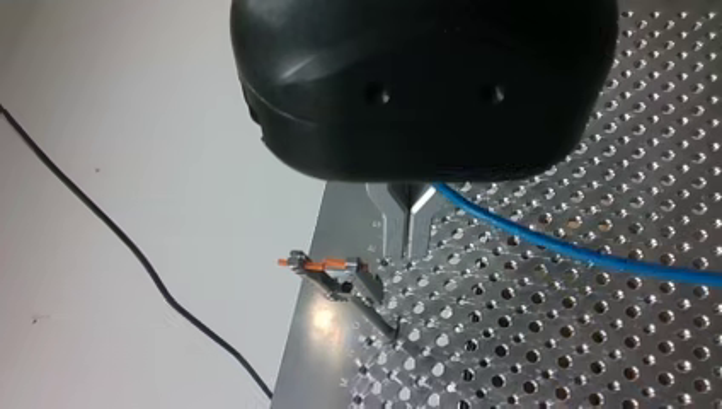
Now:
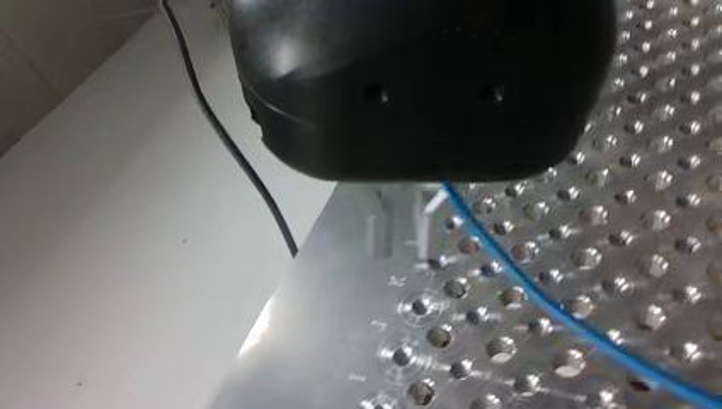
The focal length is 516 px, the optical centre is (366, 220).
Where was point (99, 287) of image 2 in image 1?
[22, 226]
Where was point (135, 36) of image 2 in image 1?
out of view
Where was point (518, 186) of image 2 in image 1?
[394, 373]
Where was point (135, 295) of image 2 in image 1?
[63, 233]
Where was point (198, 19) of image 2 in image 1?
out of view
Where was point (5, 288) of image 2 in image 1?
out of view
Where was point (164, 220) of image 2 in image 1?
[69, 148]
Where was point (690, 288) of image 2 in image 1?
out of view
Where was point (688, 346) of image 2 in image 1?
out of view
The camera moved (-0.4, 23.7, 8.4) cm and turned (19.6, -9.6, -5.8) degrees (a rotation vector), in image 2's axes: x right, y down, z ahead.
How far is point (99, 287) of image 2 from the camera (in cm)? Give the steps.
In image 1: (22, 226)
Lens distortion: small
With the camera's turn undone = (22, 226) rotated by (-19.6, 9.6, 5.8) degrees = (114, 371)
Disparity in y = 371 - 287 = 84 px
Pixels from centre = 371 - 220 = 151 px
Depth = (focal length · move down - pixels from centre · move ahead) / disparity = (516 · 23.7 - 151 · 8.4) / 84 = (12229.2 - 1268.4) / 84 = 10960.8 / 84 = 130.5 cm
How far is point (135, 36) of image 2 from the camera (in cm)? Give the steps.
In image 1: out of view, so can't triangulate
Estimated depth ≈ 238.7 cm
